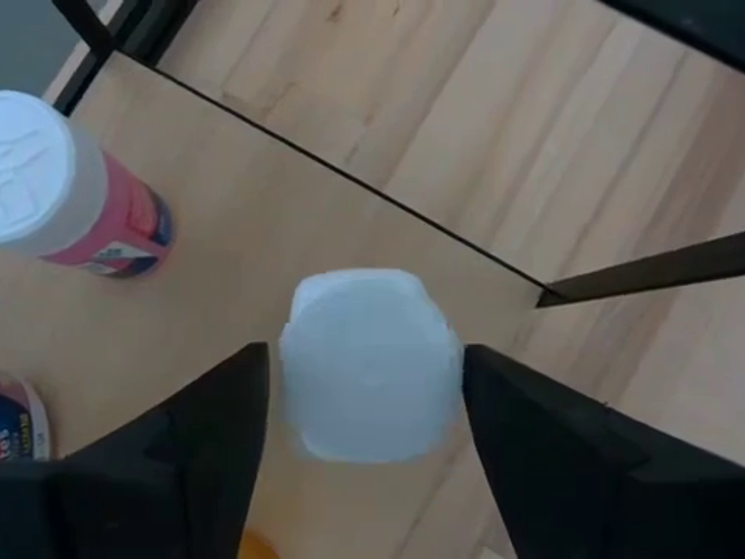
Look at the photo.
From the wrist cam's point of view, where is the bottle seen at [31, 193] relative to the gripper's aim, horizontally and vertically? I need it in centimeters. Just the number. Count left and up as positive.

[+8.0, +3.5]

By how much should the gripper move forward to bring its tips level with the bottle seen at [31, 193]? I need it in centimeters. Just the number.

2.0

